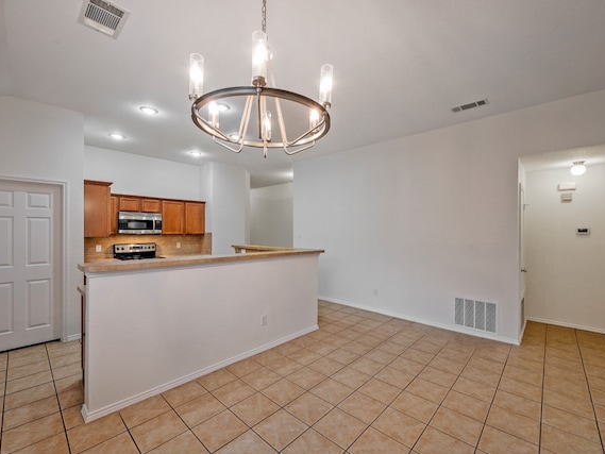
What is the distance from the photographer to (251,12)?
1.95 metres

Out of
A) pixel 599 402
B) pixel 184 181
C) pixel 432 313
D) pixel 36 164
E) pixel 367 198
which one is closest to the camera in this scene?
pixel 599 402

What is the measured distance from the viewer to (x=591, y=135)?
3.07 m

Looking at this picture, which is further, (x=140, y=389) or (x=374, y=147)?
(x=374, y=147)

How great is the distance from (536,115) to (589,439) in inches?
129

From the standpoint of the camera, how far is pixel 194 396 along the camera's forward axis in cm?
243

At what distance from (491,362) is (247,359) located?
2.69 m

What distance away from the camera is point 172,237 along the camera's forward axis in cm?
612

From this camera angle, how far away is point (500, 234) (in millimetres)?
3639

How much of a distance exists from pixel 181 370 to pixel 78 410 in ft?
2.51

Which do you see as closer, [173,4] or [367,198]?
[173,4]

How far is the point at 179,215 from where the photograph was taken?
5.95 m

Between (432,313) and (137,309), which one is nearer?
(137,309)

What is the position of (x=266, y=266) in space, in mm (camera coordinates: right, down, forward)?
(-434, 472, 3368)

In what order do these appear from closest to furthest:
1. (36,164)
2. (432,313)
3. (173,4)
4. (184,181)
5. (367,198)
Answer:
(173,4) < (36,164) < (432,313) < (367,198) < (184,181)

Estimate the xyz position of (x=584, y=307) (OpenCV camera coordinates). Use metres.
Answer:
(4.12, 1.18, 4.09)

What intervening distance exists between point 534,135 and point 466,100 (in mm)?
998

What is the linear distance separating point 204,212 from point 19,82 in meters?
3.72

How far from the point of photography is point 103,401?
2.19m

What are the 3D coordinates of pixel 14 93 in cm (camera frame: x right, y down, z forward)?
(-323, -151, 315)

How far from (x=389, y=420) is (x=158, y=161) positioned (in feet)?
19.9

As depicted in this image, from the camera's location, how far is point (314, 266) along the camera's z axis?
399cm

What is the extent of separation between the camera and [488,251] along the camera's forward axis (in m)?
3.73
